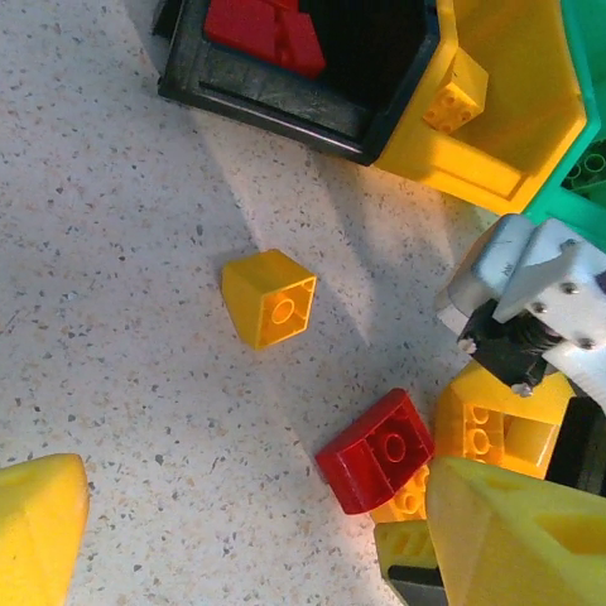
Suppose the left side of the image were blacked out. Would the yellow rectangular plastic bin at (x=491, y=163) be hidden?
=> No.
Between the yellow rectangular plastic bin at (x=491, y=163) and the image centre, which has the larger pixel x-coordinate, the object or the centre?
=> The object.
Would shifting the gripper slightly leftward, as seen by the camera, bring it nearer to the red lego at (x=373, y=457)?
=> No.
